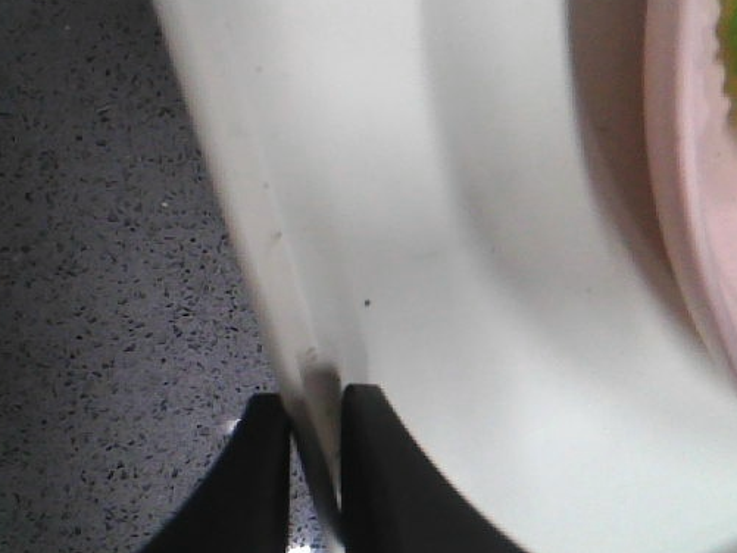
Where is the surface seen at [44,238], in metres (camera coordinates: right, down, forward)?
(-0.113, -0.013, 0.247)

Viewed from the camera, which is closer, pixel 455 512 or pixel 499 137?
pixel 455 512

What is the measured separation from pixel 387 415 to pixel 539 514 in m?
0.072

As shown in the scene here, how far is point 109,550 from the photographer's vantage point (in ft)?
0.815

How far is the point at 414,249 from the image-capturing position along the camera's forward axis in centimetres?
14.4

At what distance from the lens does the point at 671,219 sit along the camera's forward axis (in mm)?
145

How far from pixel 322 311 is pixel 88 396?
0.144 m

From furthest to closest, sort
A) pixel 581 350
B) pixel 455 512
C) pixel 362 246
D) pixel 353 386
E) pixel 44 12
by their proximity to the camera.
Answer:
pixel 44 12
pixel 581 350
pixel 362 246
pixel 353 386
pixel 455 512

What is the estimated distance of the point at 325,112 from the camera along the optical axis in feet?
0.434

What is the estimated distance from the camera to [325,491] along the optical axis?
11.9 cm

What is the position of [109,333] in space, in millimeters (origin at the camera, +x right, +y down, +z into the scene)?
(-91, 20, 250)

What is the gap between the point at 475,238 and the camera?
14.8cm

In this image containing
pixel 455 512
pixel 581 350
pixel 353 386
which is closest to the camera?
pixel 455 512

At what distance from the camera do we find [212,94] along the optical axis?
134 millimetres

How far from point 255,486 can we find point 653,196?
112mm

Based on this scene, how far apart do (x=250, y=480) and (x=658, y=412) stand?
0.111m

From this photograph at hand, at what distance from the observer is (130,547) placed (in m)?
0.249

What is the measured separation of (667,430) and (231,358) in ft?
0.479

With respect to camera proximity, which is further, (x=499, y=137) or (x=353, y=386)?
(x=499, y=137)

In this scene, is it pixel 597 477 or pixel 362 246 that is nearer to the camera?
pixel 362 246

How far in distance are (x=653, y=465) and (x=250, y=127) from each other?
114mm

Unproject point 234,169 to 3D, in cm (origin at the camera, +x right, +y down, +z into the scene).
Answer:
(-2.6, -2.1, 13.9)

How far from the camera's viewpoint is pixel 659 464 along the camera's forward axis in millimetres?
167
